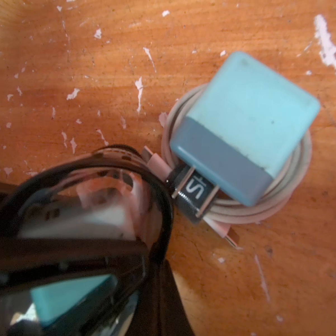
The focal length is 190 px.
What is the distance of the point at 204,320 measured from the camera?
10.3 centimetres

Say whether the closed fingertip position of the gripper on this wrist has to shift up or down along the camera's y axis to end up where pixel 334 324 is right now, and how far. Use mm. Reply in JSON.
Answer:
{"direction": "down", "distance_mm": 17}

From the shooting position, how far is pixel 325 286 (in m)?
0.092

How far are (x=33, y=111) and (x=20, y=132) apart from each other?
20 millimetres

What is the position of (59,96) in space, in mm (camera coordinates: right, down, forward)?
(-82, -51, 137)

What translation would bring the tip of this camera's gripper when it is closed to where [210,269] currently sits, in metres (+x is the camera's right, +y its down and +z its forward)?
(0.027, 0.002, 0.008)

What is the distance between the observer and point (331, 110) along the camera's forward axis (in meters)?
0.095

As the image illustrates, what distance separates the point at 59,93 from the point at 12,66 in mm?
60

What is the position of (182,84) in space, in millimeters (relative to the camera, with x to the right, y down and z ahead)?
(9, -48, 115)

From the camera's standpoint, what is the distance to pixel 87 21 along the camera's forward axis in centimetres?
13.6

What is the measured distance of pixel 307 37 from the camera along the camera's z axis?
100 millimetres

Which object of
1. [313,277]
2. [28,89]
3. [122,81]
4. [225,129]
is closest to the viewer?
[225,129]

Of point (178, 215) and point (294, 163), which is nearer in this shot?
point (294, 163)

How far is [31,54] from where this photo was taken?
5.80 inches

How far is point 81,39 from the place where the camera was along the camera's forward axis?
13.6 centimetres

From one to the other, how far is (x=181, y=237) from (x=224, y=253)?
2.4 centimetres

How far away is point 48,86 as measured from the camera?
0.141 m

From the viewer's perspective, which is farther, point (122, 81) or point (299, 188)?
point (122, 81)

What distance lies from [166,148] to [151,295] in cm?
6.3

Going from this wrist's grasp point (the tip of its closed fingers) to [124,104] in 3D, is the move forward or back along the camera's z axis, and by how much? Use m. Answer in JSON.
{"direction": "forward", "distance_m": 0.027}

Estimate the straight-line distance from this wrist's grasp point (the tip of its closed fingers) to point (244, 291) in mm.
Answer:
44

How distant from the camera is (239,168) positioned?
2.83 inches

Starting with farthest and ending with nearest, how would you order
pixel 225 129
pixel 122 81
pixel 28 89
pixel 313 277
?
1. pixel 28 89
2. pixel 122 81
3. pixel 313 277
4. pixel 225 129

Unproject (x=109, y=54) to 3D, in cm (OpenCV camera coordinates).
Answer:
(-4.1, -7.4, 12.9)

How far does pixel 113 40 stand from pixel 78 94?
1.72 inches

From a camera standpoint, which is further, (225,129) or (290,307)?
(290,307)

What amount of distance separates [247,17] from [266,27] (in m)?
0.013
